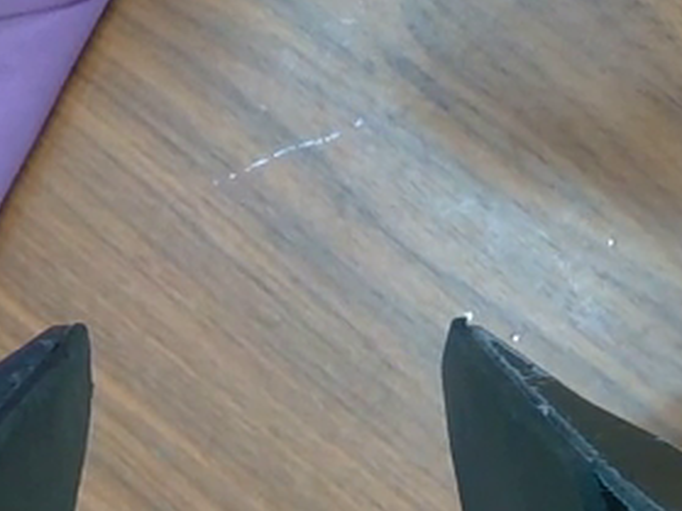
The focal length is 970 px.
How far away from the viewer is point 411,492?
25.4 centimetres

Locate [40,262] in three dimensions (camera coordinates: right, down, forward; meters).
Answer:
(-0.088, 0.002, 0.277)

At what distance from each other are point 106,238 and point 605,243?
133mm

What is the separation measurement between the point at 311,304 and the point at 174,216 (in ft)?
0.14

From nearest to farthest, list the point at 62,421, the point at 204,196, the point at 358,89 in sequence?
the point at 62,421 → the point at 358,89 → the point at 204,196

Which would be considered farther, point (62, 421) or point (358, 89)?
point (358, 89)

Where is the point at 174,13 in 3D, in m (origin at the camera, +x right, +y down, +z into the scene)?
(-0.041, -0.060, 0.235)

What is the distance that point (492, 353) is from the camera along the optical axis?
12.8 centimetres

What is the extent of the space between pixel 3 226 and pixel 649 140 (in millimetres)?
180

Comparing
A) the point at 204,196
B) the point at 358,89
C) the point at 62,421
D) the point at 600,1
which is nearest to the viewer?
the point at 62,421

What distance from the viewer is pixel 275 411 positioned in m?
0.26

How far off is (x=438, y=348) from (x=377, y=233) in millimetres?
32

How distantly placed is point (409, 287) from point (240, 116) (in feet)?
0.19

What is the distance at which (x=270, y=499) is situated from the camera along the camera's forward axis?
27.2 centimetres

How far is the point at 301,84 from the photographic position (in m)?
0.23

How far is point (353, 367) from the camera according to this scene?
248 millimetres

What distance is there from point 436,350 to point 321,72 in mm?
73

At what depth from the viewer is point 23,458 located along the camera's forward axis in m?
0.11

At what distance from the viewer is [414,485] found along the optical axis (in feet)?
0.83

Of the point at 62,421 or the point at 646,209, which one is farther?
the point at 646,209

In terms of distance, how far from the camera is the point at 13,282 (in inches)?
11.14

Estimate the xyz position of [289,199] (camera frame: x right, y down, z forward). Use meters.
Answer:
(-0.013, -0.014, 0.240)

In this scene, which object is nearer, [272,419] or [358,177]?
[358,177]
